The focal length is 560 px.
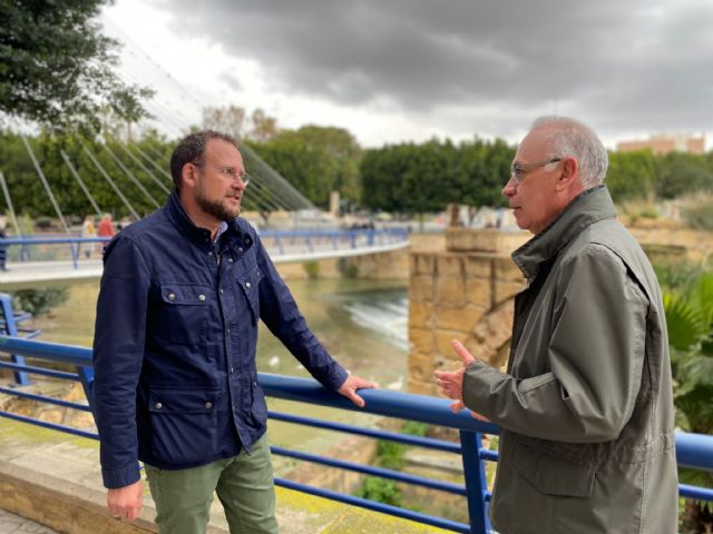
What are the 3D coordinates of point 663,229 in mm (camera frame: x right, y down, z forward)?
(8535, -1038, 15672)

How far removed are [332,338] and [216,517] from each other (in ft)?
76.4

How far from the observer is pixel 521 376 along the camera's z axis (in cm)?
130

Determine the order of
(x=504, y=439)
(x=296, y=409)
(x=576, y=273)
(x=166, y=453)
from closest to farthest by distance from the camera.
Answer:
(x=576, y=273) → (x=504, y=439) → (x=166, y=453) → (x=296, y=409)

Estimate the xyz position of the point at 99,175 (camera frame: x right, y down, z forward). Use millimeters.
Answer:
(-11377, -4072, 24969)

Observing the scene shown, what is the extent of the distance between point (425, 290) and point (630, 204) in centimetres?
969

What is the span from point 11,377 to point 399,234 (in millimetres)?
28812

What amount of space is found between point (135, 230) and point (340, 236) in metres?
26.8

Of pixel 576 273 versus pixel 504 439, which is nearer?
pixel 576 273

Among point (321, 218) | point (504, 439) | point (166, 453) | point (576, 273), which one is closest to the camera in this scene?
point (576, 273)

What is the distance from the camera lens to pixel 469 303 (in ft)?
36.2

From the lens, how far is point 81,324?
18.1 metres

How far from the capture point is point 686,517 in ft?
12.8

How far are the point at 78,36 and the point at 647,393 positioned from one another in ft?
36.4

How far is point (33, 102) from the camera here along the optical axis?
411 inches

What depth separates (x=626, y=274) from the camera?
45.6 inches

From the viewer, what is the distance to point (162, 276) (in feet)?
5.55

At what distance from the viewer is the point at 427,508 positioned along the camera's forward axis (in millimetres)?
9648

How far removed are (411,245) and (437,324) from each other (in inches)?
876

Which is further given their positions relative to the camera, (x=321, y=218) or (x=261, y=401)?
(x=321, y=218)

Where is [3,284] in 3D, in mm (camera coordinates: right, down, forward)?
(-7464, 366, 11930)

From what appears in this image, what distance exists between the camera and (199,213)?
1824 mm

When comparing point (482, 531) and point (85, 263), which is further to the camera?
point (85, 263)
